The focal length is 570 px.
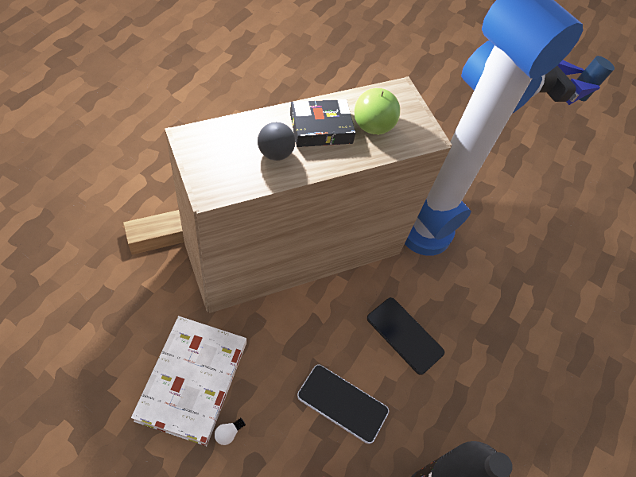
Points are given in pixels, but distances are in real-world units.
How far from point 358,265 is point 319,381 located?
0.26 meters

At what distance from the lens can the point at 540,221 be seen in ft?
4.29

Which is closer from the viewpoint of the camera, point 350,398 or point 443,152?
point 443,152

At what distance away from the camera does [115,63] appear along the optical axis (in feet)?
4.62

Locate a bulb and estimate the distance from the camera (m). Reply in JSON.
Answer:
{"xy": [228, 432], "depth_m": 0.965}

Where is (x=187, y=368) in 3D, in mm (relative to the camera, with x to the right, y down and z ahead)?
(-232, 231, 1017)

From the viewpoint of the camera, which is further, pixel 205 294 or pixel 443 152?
pixel 205 294

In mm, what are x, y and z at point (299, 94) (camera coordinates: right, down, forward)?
(-47, -359, 1426)

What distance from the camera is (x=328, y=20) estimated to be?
158.0 centimetres

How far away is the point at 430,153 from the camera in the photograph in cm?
91.0

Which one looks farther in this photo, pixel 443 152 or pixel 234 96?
pixel 234 96

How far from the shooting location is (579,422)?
107.7cm

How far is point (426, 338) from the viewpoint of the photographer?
1120mm

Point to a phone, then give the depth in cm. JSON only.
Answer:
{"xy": [343, 404], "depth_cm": 103.6}

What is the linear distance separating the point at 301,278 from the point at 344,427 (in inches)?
11.52

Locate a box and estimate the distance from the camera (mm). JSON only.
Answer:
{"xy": [322, 122], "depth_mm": 880}

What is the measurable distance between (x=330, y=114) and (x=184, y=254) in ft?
1.50

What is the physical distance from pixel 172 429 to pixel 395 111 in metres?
0.64

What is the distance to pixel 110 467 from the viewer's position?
94.7 centimetres

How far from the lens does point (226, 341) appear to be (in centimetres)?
105.1
